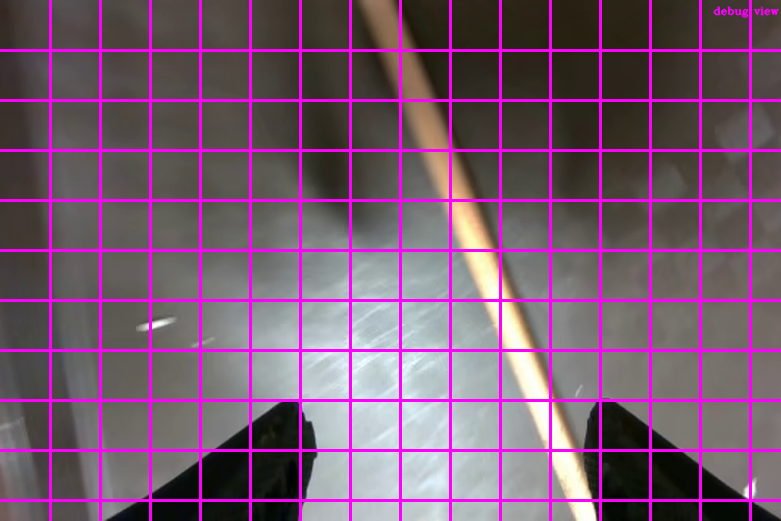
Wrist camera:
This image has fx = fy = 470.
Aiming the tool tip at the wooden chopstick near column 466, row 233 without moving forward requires 0.008 meters to the right and 0.022 meters up.
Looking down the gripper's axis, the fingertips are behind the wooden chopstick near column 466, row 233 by 0.049 meters.
